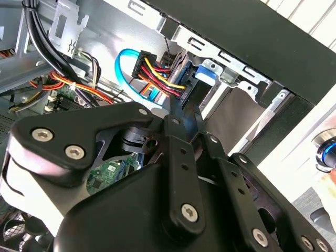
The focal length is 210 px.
(1) Range to the red-yellow-black power lead located at column 160, row 76?
Solution: The picture puts the red-yellow-black power lead located at column 160, row 76 at a depth of 17.2 centimetres.
(2) Range to the point at column 261, row 29?
Solution: The picture puts the point at column 261, row 29 at a depth of 13.5 centimetres.
(3) Range to the point at column 243, row 201?
Solution: The picture puts the point at column 243, row 201 at a depth of 7.9 centimetres.
